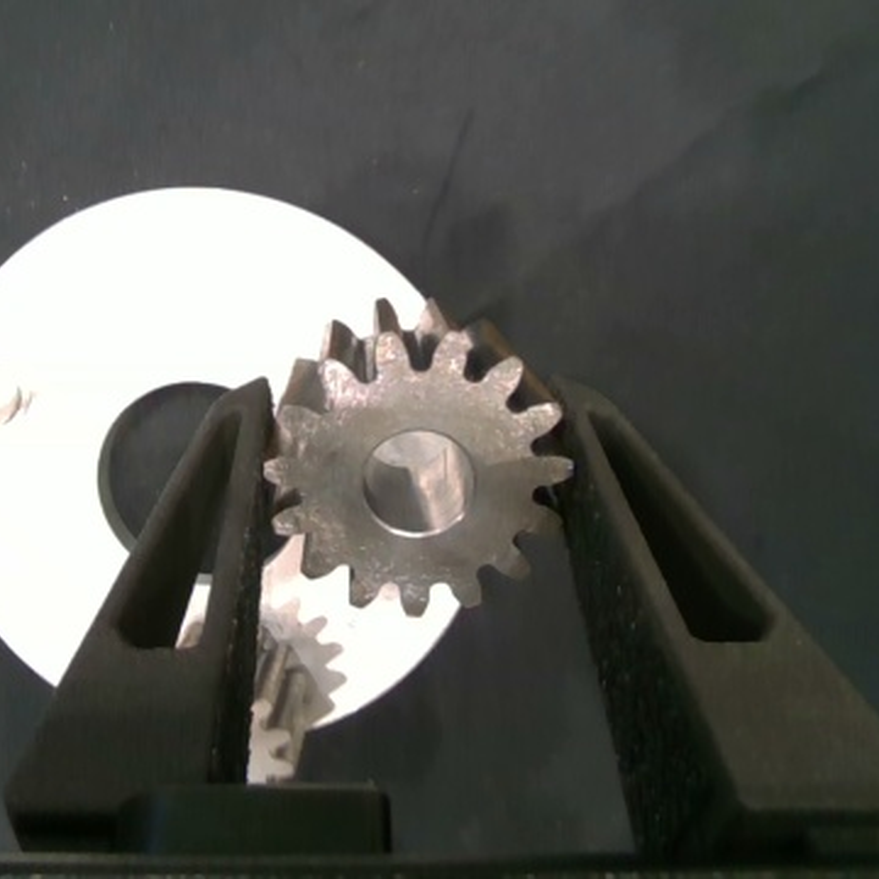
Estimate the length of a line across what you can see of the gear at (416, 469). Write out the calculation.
Physical span ≈ 3.6 cm
Edges: (288, 386), (515, 534)
Span in pixels = sqrt((515 - 288)^2 + (534 - 386)^2) = 271 px
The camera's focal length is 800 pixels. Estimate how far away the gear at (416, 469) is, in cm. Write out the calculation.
Depth = focal length * physical span / span in pixels = 800 * 3.6 / 271 = 10.6 cm
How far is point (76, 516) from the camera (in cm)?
19.8
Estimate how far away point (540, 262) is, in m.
0.178
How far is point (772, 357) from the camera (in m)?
0.177
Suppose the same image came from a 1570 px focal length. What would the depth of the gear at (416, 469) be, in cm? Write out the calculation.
Depth = focal length * physical span / span in pixels = 1570 * 3.6 / 271 = 20.9 cm
